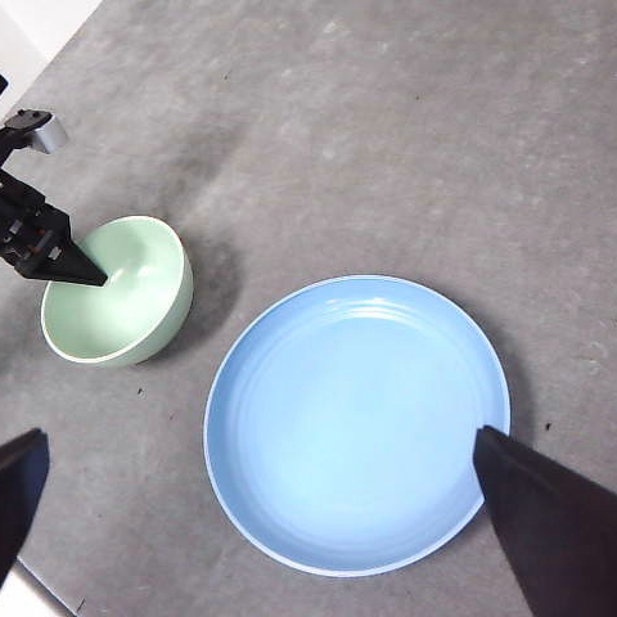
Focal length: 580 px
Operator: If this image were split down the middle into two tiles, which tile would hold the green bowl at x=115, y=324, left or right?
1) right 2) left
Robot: 2
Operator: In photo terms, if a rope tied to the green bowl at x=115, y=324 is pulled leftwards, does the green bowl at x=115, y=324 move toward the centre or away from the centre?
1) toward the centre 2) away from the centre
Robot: 2
